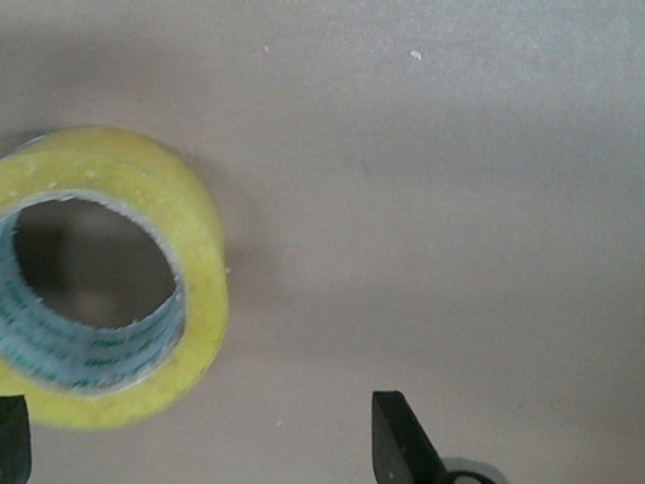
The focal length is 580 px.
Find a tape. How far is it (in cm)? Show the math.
Position in the image: (83, 376)
Edges: (8, 156), (155, 412)
Apparent size = √((155 - 8)² + (412 - 156)²) = 295 px
Actual size ≈ 11.0 cm
Depth = focal length · actual size / apparent size = 580 · 11.0 / 295 = 21.6 cm
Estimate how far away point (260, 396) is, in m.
0.278
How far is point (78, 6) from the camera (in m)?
0.229
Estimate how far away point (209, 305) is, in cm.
21.2
